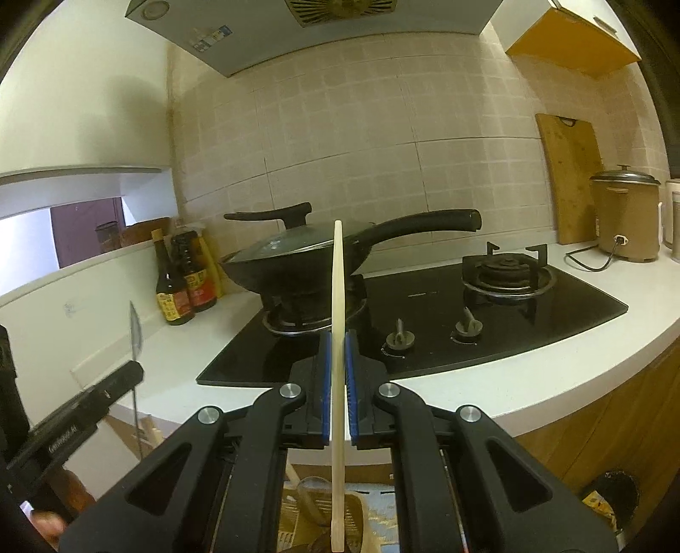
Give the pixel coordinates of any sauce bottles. (x=180, y=283)
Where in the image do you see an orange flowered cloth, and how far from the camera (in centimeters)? Orange flowered cloth not found.
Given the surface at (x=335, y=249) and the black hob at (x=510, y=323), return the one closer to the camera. surface at (x=335, y=249)
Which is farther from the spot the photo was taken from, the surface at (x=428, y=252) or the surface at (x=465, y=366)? surface at (x=428, y=252)
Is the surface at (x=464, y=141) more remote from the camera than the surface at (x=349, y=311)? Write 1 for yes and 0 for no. 1
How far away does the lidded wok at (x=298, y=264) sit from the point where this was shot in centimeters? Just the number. 38.7
